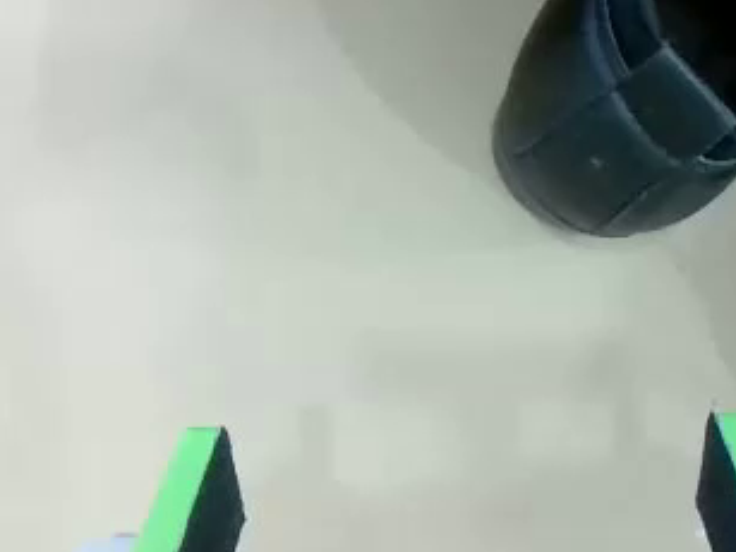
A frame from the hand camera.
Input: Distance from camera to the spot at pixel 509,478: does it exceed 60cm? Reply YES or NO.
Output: NO
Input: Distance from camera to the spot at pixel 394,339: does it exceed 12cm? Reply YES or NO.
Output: YES
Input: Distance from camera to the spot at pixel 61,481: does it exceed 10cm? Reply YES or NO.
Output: YES
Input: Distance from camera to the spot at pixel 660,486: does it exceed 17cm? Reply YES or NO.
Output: YES
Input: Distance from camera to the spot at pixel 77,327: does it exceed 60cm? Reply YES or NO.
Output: NO
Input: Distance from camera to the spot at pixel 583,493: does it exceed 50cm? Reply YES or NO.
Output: NO
